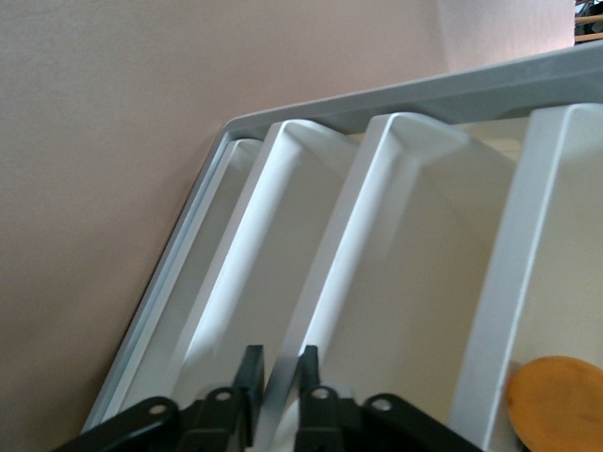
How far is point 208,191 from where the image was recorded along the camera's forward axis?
0.864 feet

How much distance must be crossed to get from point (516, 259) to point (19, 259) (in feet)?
0.81

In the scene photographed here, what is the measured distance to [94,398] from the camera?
0.794 feet

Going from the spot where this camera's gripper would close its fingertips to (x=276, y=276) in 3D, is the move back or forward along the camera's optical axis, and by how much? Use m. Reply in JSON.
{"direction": "forward", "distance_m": 0.035}

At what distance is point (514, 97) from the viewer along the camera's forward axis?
0.14 m

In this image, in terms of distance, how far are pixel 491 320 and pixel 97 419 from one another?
243 millimetres

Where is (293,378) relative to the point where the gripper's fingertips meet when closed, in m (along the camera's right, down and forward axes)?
(0.006, -0.005, -0.023)

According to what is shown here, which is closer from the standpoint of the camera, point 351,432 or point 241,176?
point 351,432

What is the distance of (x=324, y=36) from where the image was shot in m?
0.35

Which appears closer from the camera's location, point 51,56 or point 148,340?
point 51,56

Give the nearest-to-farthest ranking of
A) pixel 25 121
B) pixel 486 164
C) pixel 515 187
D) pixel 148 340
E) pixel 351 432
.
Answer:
1. pixel 351 432
2. pixel 515 187
3. pixel 486 164
4. pixel 25 121
5. pixel 148 340

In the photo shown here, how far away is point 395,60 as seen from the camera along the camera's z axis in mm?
431

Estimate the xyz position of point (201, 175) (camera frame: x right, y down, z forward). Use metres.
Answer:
(-0.077, -0.041, 0.271)

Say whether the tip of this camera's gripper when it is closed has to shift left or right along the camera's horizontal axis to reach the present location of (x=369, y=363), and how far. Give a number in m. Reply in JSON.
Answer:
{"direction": "right", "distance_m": 0.042}

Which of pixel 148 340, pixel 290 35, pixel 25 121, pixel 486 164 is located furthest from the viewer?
pixel 290 35

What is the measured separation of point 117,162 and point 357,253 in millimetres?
168

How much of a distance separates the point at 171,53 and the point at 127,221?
0.12 meters

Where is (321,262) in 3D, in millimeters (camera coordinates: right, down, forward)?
(7, 14, 157)

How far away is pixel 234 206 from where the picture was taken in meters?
0.25

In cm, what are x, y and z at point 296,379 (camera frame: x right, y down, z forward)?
(-0.3, 5.6, 13.8)

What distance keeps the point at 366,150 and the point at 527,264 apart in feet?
0.28

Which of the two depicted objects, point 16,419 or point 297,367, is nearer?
point 297,367

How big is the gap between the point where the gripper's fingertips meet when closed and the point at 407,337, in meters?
0.06

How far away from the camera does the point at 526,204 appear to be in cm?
12.5

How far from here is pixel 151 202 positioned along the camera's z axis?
9.92 inches

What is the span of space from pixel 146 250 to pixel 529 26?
0.87 metres

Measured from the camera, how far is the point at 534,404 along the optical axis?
13.4 cm
